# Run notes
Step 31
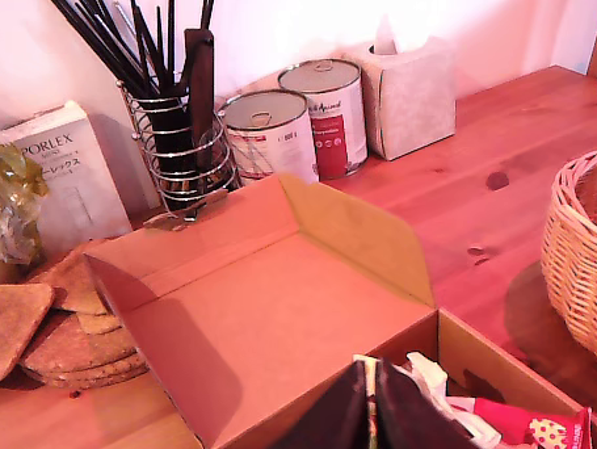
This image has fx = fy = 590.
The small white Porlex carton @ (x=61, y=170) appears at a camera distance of sixty-three centimetres.
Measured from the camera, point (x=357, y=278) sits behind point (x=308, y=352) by seven centimetres.
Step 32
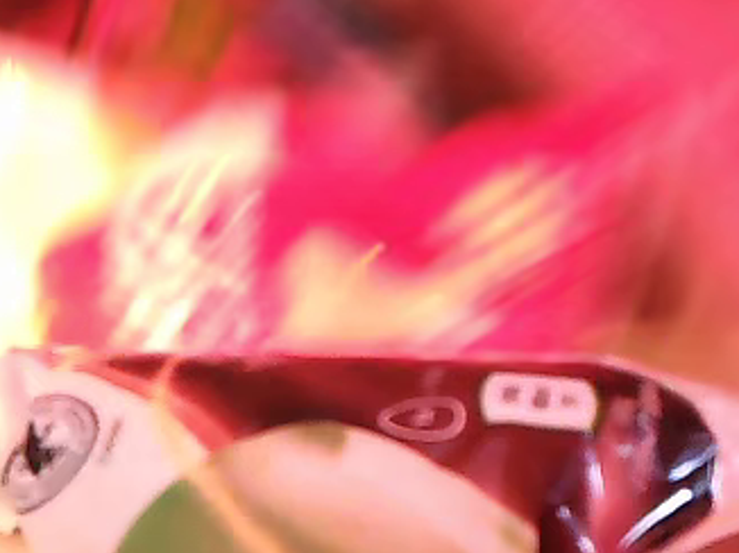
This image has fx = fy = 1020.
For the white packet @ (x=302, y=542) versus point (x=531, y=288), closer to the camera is the white packet @ (x=302, y=542).
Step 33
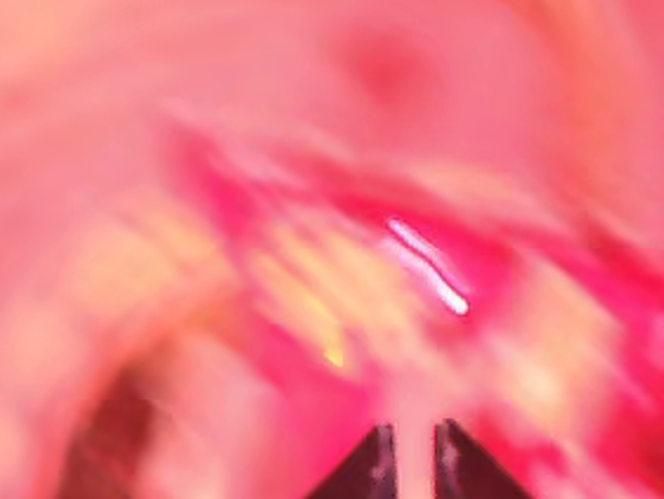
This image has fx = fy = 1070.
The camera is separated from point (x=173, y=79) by forty-four centimetres.
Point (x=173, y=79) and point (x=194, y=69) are one centimetre apart.
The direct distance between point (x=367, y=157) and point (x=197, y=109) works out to eight centimetres.
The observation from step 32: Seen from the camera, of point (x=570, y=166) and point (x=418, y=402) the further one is point (x=570, y=166).
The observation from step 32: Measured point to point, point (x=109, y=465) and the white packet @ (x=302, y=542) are two centimetres apart.
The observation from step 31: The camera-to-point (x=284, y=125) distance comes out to sixty-three centimetres.
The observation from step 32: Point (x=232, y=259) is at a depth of nineteen centimetres.
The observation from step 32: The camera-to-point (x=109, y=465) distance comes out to nine centimetres.
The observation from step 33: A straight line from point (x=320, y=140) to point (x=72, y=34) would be thirteen centimetres long.
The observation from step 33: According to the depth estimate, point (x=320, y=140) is forty-one centimetres from the camera.
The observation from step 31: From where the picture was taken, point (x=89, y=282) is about fifty-six centimetres away.
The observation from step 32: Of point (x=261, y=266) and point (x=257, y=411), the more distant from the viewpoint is point (x=261, y=266).
